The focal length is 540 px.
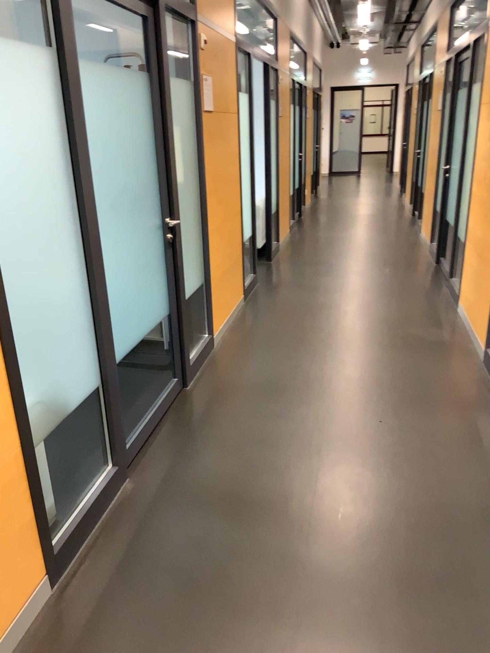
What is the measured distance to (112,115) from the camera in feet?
7.58

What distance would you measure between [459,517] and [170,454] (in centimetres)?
130

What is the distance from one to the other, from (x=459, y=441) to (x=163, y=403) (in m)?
1.56

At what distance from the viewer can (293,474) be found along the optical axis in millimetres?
2434

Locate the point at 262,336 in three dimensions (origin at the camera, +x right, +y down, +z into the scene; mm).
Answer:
(141, 129, 4023)

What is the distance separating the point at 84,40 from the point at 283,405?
275 cm

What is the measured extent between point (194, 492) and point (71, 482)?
51 cm

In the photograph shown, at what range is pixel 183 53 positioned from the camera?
3221 millimetres

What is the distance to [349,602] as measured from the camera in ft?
5.81

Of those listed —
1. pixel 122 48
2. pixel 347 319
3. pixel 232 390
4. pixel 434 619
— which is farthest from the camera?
pixel 347 319

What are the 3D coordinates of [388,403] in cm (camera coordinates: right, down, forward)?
(80, 47, 302)

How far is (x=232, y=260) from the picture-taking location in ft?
13.8

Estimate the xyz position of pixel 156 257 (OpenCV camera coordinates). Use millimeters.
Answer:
(-458, -320, 2809)

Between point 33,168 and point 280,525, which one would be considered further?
point 280,525

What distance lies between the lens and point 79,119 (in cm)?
193

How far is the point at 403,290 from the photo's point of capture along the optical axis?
4938 mm

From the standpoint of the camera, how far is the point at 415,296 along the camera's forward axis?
4.79 m

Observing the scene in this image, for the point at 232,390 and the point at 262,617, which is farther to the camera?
the point at 232,390

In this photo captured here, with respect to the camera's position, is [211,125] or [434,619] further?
[211,125]

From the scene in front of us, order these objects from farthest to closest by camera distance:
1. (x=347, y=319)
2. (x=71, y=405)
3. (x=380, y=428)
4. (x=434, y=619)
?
(x=347, y=319) → (x=380, y=428) → (x=71, y=405) → (x=434, y=619)

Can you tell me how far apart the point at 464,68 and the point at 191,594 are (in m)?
4.34

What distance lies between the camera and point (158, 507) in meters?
2.24

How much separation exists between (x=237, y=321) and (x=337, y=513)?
2.32 m
